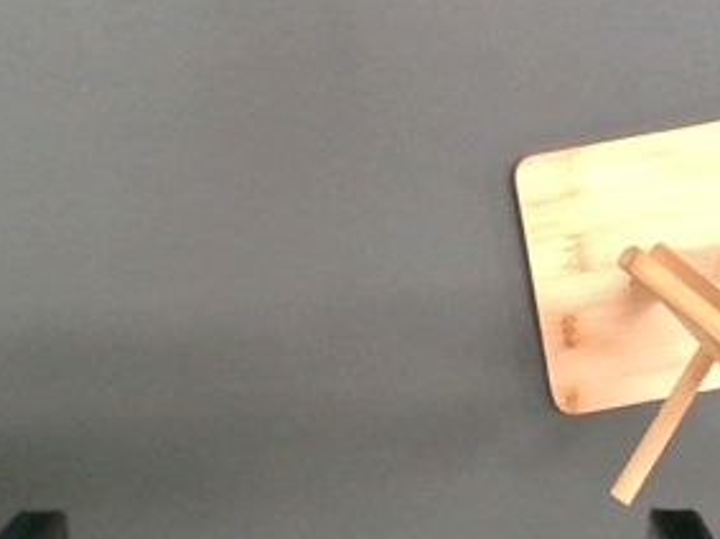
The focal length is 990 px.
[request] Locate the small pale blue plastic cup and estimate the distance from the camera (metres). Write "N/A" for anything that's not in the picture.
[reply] N/A
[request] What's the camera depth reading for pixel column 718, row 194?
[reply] 0.563 m.
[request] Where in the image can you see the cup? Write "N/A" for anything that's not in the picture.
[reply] N/A
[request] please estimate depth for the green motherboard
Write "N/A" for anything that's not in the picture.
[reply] N/A
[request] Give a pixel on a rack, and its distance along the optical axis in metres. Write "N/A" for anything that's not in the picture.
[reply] column 703, row 311, 0.350 m
